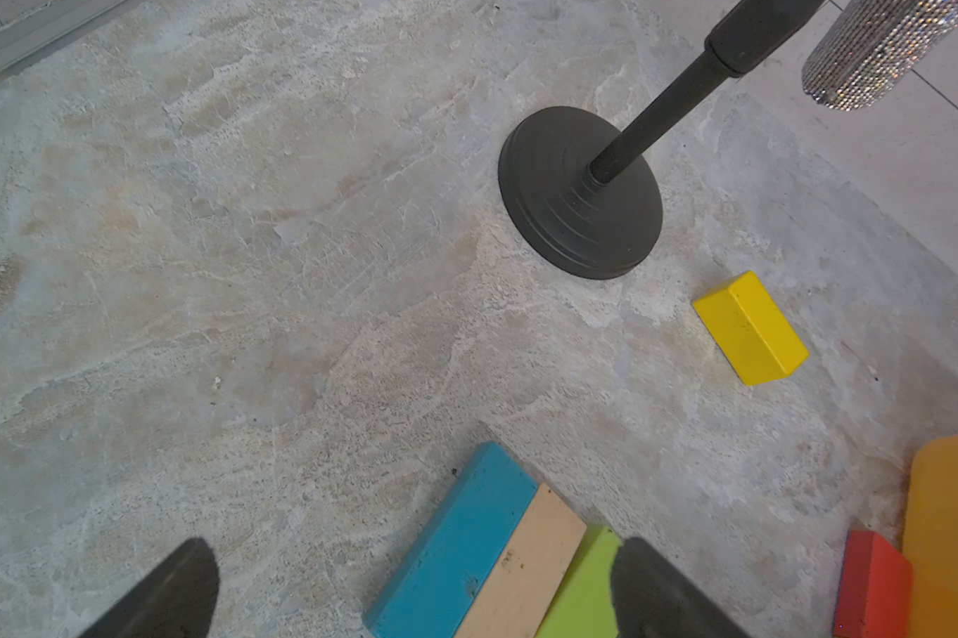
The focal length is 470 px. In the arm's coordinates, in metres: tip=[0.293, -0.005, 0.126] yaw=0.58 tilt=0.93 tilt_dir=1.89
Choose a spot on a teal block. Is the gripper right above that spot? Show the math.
Teal block: pixel (414, 618)
Spot straight below the gripper: (328, 528)
Offset right in the picture ~ 0.032 m
Offset up in the picture ~ -0.029 m
Picture right, in the arm's axes = (cos(yaw), sin(yaw)) = (cos(0.58), sin(0.58)) = (0.836, 0.548)
Picture up, in the arm's axes = (-sin(yaw), cos(yaw)) = (-0.548, 0.836)
Move = offset right * picture right + offset up * picture up = 0.032 * (0.836, 0.548) + (-0.029) * (-0.548, 0.836) = (0.043, -0.007) m
Goal = tip + move = (0.293, -0.005) + (0.043, -0.007) = (0.336, -0.012) m
Distance to move = sqrt(0.043**2 + (-0.007)**2) = 0.044 m
Lined up (within 0.02 m)? 0.044 >= 0.02, so no
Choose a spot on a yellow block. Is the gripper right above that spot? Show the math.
Yellow block: pixel (752, 331)
Spot straight below the gripper: (328, 528)
Offset right in the picture ~ 0.232 m
Offset up in the picture ~ 0.092 m
Picture right, in the arm's axes = (cos(yaw), sin(yaw)) = (cos(0.58), sin(0.58)) = (0.836, 0.548)
Picture up, in the arm's axes = (-sin(yaw), cos(yaw)) = (-0.548, 0.836)
Move = offset right * picture right + offset up * picture up = 0.232 * (0.836, 0.548) + 0.092 * (-0.548, 0.836) = (0.144, 0.204) m
Goal = tip + move = (0.293, -0.005) + (0.144, 0.204) = (0.437, 0.199) m
Distance to move = sqrt(0.144**2 + 0.204**2) = 0.250 m
Lined up (within 0.02 m)? 0.250 >= 0.02, so no
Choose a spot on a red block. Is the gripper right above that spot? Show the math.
Red block: pixel (873, 583)
Spot straight below the gripper: (328, 528)
Offset right in the picture ~ 0.291 m
Offset up in the picture ~ -0.030 m
Picture right, in the arm's axes = (cos(yaw), sin(yaw)) = (cos(0.58), sin(0.58)) = (0.836, 0.548)
Picture up, in the arm's axes = (-sin(yaw), cos(yaw)) = (-0.548, 0.836)
Move = offset right * picture right + offset up * picture up = 0.291 * (0.836, 0.548) + (-0.030) * (-0.548, 0.836) = (0.260, 0.134) m
Goal = tip + move = (0.293, -0.005) + (0.260, 0.134) = (0.553, 0.129) m
Distance to move = sqrt(0.260**2 + 0.134**2) = 0.292 m
Lined up (within 0.02 m)? 0.292 >= 0.02, so no
